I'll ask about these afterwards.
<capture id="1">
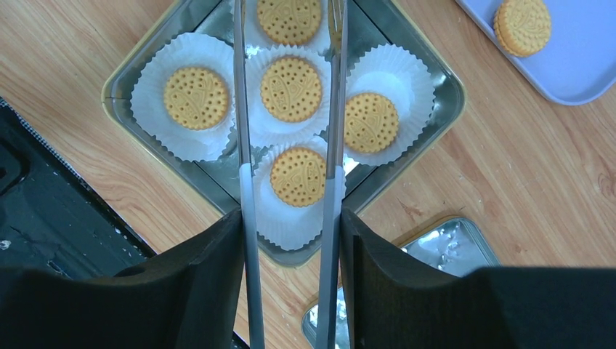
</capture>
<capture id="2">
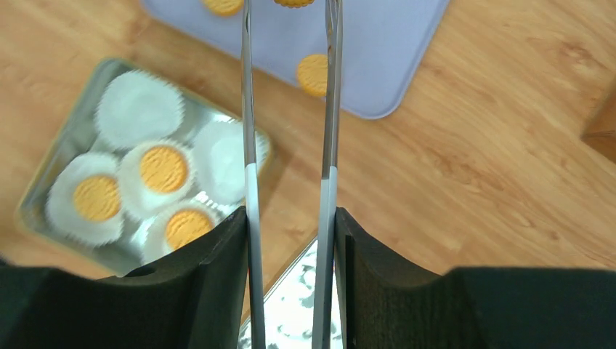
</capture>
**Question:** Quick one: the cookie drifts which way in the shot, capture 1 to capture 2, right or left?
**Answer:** left

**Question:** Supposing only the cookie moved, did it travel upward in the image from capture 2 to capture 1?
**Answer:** yes

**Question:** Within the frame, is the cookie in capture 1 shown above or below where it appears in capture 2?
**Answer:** above

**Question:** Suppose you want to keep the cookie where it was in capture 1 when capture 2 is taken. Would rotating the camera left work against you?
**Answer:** no

